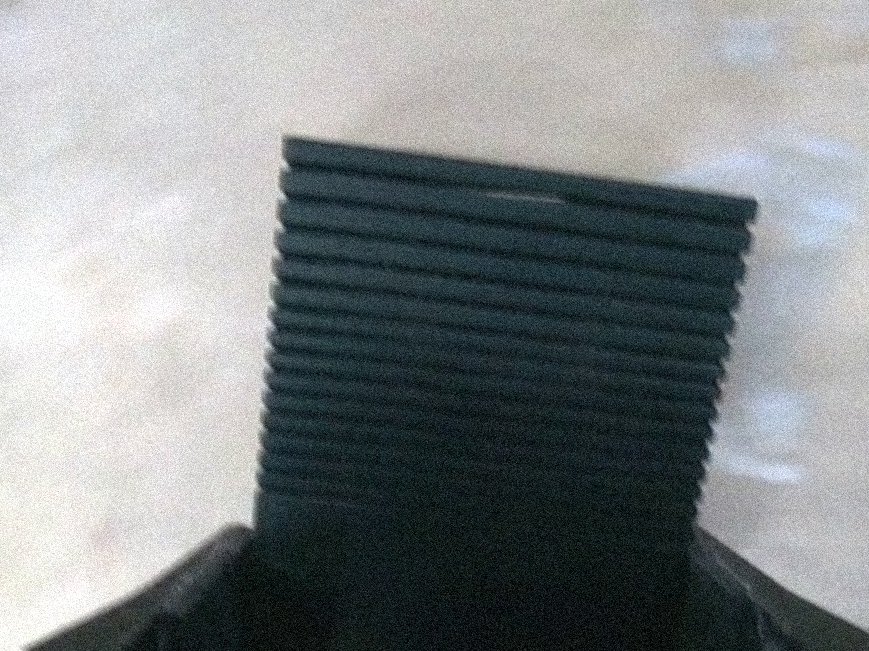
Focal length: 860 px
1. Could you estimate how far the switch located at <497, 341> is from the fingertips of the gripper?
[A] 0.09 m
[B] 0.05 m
[B] 0.05 m
